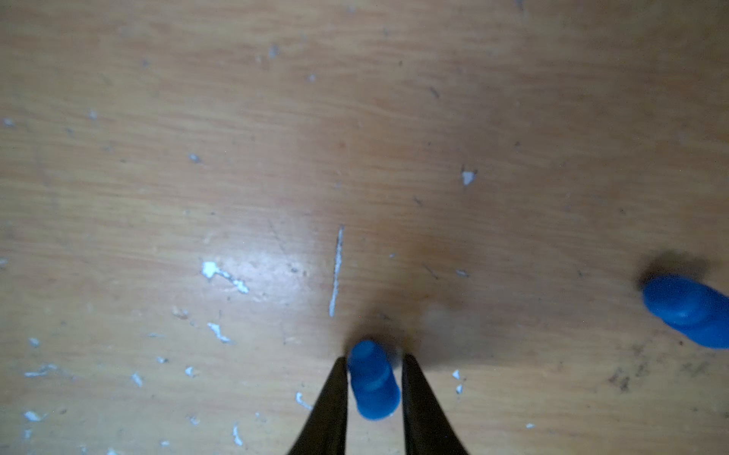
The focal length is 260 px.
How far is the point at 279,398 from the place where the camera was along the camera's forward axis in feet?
0.336

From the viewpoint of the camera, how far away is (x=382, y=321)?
88 mm

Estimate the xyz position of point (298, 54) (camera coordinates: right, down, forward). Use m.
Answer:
(-0.017, -0.039, 0.062)

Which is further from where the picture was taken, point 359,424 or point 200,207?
point 359,424

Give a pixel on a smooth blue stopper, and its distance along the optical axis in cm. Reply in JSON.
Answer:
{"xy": [373, 386], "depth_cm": 8.0}

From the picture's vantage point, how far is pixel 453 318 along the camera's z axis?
0.087 m

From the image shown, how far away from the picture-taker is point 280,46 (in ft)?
0.203

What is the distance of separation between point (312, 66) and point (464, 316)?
8.4cm

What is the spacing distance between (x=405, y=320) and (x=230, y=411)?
83 millimetres

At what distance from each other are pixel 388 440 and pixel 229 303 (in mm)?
86

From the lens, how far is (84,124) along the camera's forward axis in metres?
0.069

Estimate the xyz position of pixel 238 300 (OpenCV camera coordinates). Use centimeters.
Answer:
(-4.5, 2.4, 8.7)

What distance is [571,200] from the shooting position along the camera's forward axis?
73mm

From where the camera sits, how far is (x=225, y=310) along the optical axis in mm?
88

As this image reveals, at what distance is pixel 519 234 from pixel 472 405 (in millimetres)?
69

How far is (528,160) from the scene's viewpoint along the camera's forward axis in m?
0.070
